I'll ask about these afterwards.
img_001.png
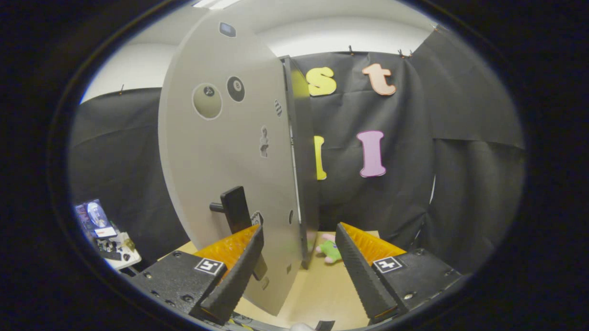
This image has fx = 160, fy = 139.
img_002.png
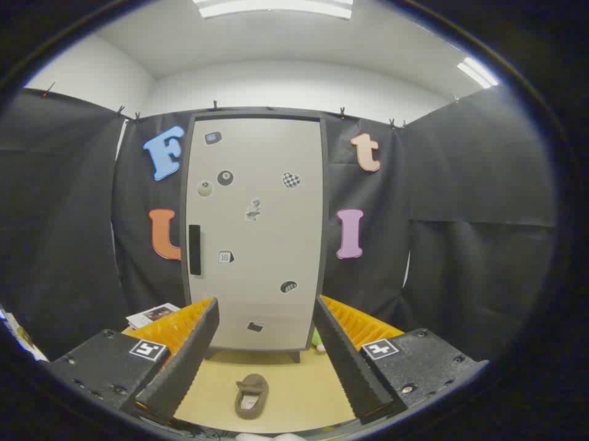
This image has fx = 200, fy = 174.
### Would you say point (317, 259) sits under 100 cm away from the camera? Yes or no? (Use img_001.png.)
yes

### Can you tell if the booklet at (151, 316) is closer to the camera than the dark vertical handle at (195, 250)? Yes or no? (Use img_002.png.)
no

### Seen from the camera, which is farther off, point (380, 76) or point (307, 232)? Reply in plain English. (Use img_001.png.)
Point (380, 76) is more distant.

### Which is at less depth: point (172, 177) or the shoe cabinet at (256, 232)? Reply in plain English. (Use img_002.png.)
The shoe cabinet at (256, 232), it seems.

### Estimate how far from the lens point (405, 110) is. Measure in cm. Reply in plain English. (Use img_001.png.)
Maybe 73.1 cm.

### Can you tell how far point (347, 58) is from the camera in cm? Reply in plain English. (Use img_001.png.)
76.1 cm.

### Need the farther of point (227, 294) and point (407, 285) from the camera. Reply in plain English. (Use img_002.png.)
It would be point (407, 285).

